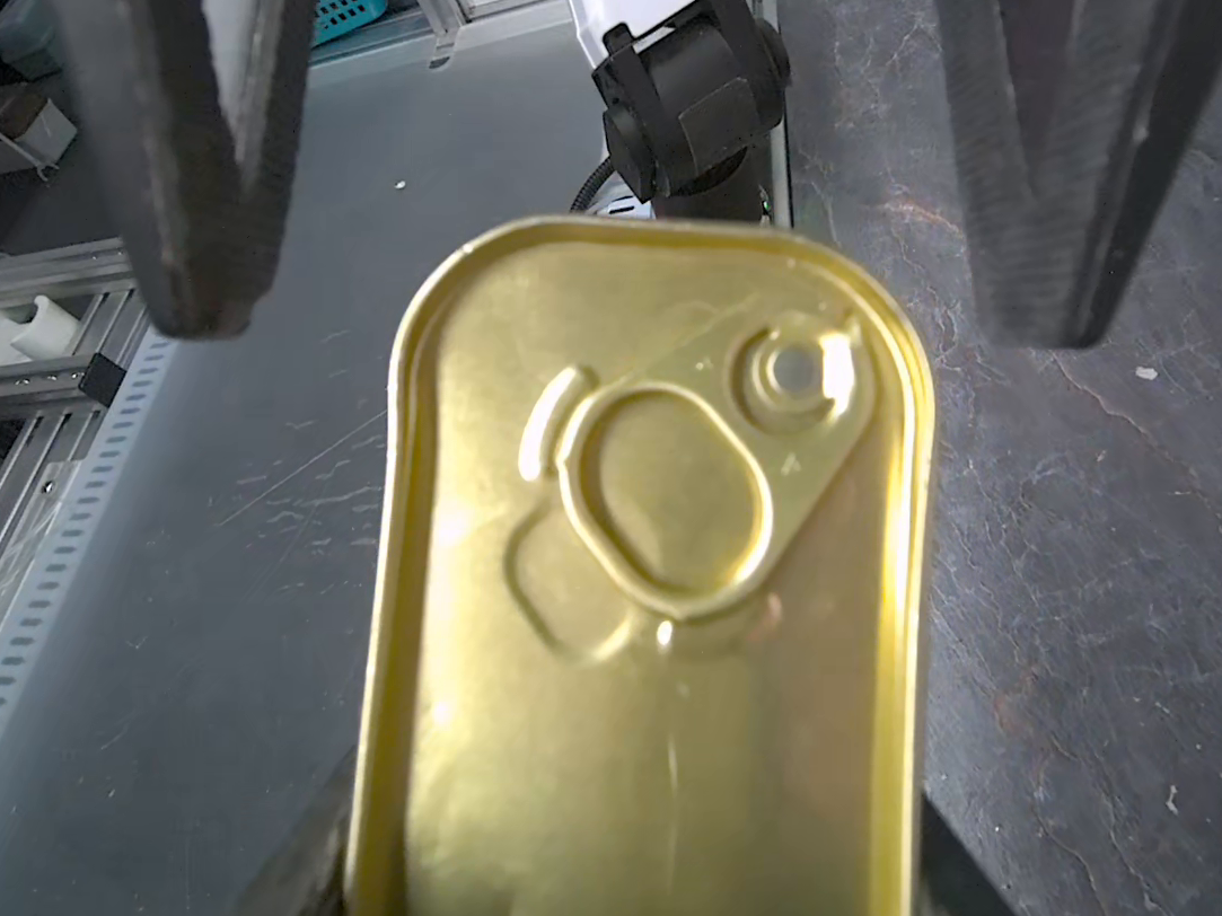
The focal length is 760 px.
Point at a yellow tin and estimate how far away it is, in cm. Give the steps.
Position in the image: (633, 863)
Edges: (374, 632), (916, 650)
Size in the image = √((916 − 374)² + (650 − 632)²) = 542 px
True size ≈ 5.2 cm
Depth = focal length × true size / size in the image = 760 × 5.2 / 542 = 7.3 cm
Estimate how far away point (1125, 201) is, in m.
0.071
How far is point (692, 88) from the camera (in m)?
0.330
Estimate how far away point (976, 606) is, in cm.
31.9
